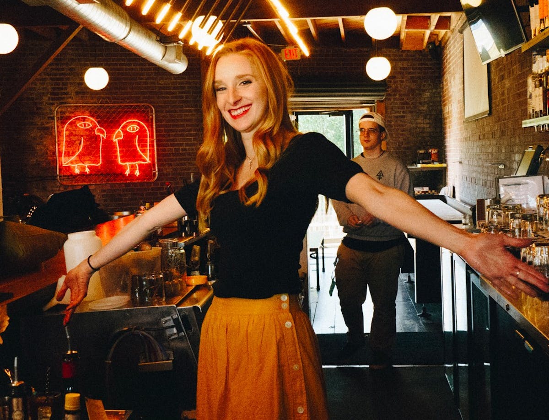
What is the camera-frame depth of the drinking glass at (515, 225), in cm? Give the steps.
Edges: (515, 212), (514, 237)
Physical span parallel to the image plane: about 12.6 cm
Span in pixels = sqrt((515 - 514)^2 + (237 - 212)^2) = 25 px
Focal length: about 580 px
Distance = focal length * physical span / span in pixels = 580 * 12.6 / 25 = 292.3 cm
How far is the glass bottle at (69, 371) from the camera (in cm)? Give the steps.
Edges: (70, 348), (69, 392)
Physical span parallel to the image plane: about 14.5 cm
Span in pixels = sqrt((70 - 69)^2 + (392 - 348)^2) = 44 px
Distance = focal length * physical span / span in pixels = 580 * 14.5 / 44 = 191.1 cm
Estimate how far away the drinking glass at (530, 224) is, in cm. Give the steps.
Edges: (529, 213), (529, 238)
Physical span parallel to the image plane: about 12.6 cm
Span in pixels = 238 - 213 = 25 px
Distance = focal length * physical span / span in pixels = 580 * 12.6 / 25 = 292.3 cm
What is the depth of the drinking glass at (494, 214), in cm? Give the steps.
Edges: (498, 204), (498, 227)
Physical span parallel to the image plane: about 13.1 cm
Span in pixels = 227 - 204 = 23 px
Distance = focal length * physical span / span in pixels = 580 * 13.1 / 23 = 330.3 cm
